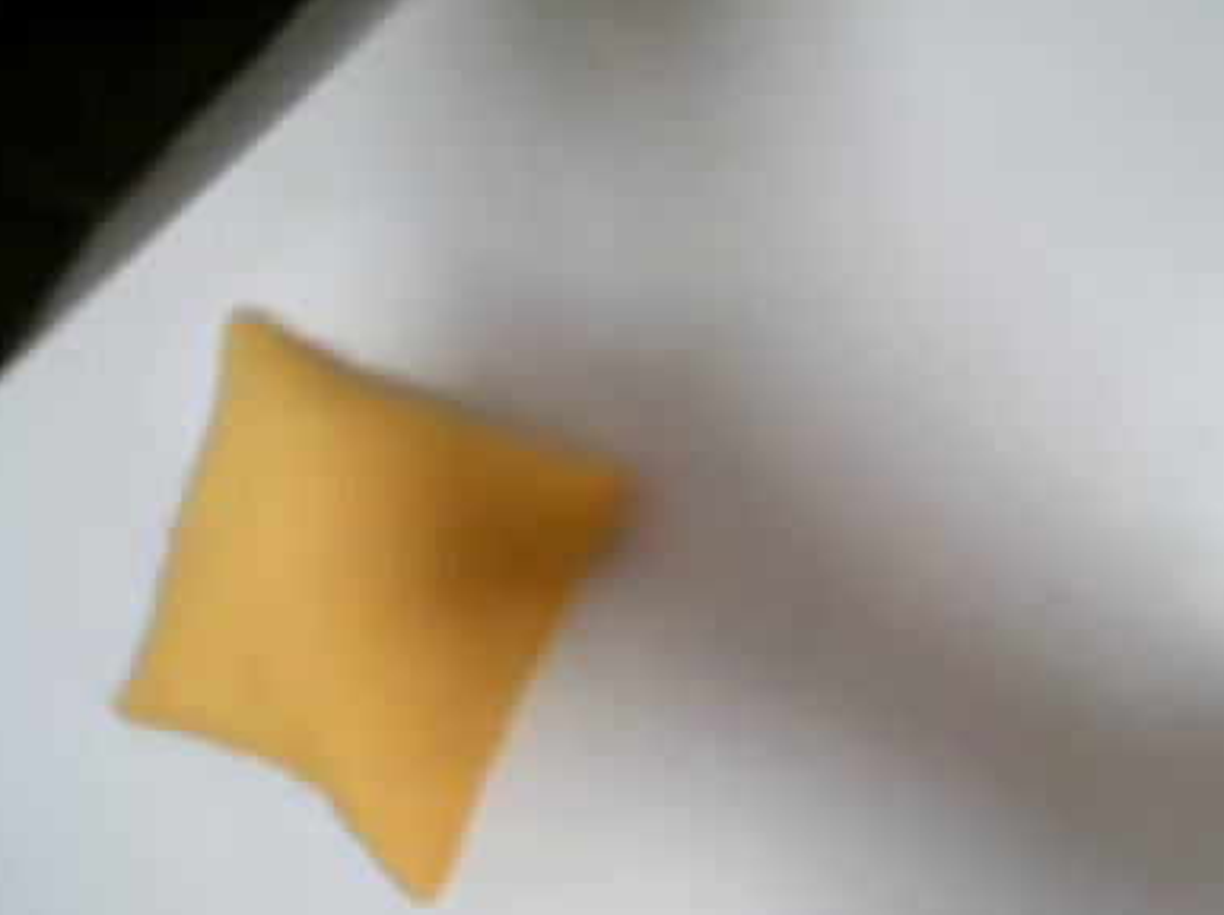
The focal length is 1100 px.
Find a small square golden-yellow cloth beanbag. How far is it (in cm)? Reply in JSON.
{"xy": [379, 554], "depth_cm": 20.2}
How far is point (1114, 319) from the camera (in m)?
0.16
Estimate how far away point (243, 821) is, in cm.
23.5
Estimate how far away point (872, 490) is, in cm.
18.0
